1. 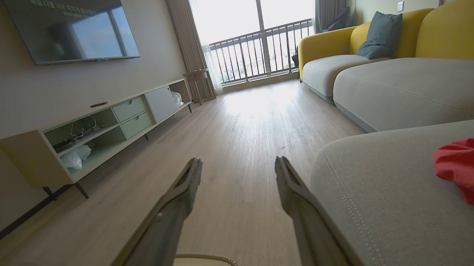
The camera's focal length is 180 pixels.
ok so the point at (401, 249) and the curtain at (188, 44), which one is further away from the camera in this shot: the curtain at (188, 44)
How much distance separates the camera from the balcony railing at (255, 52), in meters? 3.37m
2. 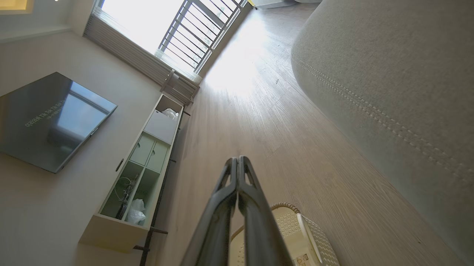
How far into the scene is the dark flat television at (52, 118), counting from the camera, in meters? 1.57m
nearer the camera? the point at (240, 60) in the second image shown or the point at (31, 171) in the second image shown the point at (31, 171) in the second image shown
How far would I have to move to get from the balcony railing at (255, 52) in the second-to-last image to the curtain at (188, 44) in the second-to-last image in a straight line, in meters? 1.20m
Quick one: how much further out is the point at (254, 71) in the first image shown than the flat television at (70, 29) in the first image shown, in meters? 2.11m
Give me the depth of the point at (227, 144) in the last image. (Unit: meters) 1.23m
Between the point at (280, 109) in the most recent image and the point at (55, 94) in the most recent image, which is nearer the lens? the point at (280, 109) in the most recent image
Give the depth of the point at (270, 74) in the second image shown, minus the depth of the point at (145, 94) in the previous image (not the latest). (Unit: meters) -0.49m
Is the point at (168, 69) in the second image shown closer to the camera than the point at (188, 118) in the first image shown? no
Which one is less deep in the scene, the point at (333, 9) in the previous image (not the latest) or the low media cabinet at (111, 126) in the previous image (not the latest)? the low media cabinet at (111, 126) in the previous image (not the latest)
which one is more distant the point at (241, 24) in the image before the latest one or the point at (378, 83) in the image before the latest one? the point at (241, 24) in the image before the latest one
